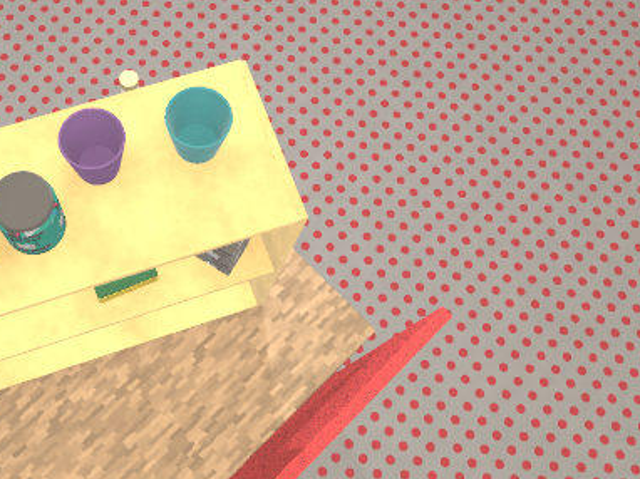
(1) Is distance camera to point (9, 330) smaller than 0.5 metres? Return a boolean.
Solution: False
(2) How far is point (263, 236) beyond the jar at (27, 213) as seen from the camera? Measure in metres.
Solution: 0.39
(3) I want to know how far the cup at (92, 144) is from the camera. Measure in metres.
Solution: 0.91
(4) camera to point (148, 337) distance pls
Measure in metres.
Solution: 1.36
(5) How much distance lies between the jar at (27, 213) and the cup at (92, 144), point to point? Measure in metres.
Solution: 0.16
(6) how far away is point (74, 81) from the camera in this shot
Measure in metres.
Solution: 2.26
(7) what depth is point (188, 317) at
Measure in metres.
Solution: 1.38
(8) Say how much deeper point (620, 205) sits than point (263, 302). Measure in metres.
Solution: 1.05
